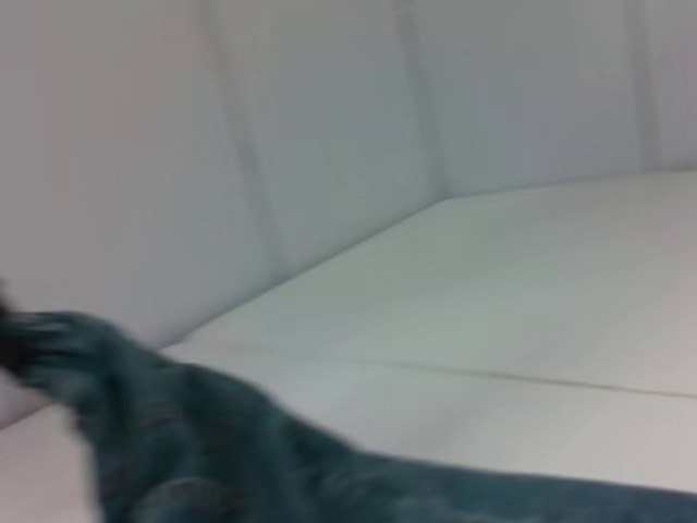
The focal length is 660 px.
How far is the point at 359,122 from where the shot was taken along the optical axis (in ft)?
3.375

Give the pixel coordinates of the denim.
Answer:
[217, 459]

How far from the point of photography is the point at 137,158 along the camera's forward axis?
79.4 centimetres

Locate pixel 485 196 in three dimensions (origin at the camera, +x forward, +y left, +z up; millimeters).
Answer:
(1168, -229, 118)

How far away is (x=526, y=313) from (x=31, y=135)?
54.8 cm

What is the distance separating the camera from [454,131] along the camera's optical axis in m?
1.128

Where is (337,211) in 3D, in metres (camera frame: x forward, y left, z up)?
(1.005, 0.029, 0.078)

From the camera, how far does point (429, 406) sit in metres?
0.483

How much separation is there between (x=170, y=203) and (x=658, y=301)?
565 millimetres

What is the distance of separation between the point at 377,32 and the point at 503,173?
0.309 meters

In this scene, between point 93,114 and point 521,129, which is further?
point 521,129

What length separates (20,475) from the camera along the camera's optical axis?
0.593 meters

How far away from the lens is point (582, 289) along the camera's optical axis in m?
0.616

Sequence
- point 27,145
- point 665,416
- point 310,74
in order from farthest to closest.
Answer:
point 310,74 → point 27,145 → point 665,416

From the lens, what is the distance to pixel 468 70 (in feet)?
3.541

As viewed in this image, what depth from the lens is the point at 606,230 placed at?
76.7cm

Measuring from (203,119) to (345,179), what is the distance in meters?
0.250

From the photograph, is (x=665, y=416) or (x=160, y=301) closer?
(x=665, y=416)
